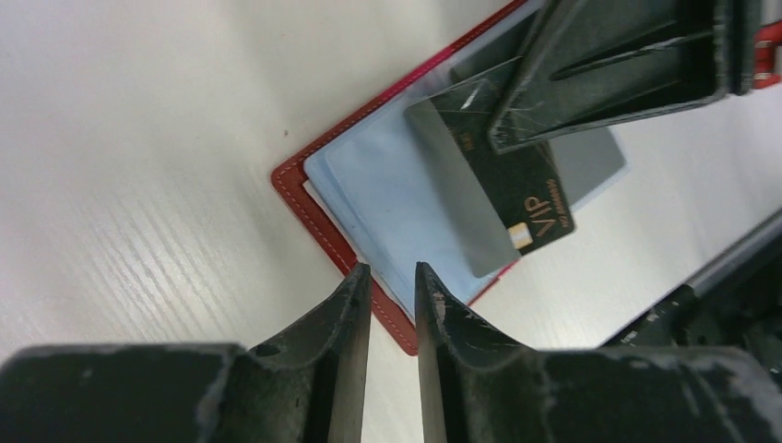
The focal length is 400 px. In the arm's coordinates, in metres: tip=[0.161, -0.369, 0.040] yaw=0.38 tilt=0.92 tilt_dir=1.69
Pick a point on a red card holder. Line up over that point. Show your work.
Red card holder: pixel (289, 175)
Spot straight below the gripper: (376, 266)
Error right in the picture ≈ -0.035 m
Error up in the picture ≈ 0.038 m
Picture right, in the arm's axes = (cos(yaw), sin(yaw)) = (cos(0.38), sin(0.38)) = (0.929, 0.371)
Picture up, in the arm's axes = (-sin(yaw), cos(yaw)) = (-0.371, 0.929)
Move = error right · picture right + error up · picture up = -0.035 · (0.929, 0.371) + 0.038 · (-0.371, 0.929) = (-0.047, 0.022) m
Target = tip + move = (0.161, -0.369) + (-0.047, 0.022) = (0.114, -0.347) m
Length of the move = √((-0.047)² + 0.022²) = 0.052 m
Lined up already (within 0.02 m)? 0.052 ≥ 0.02, so no
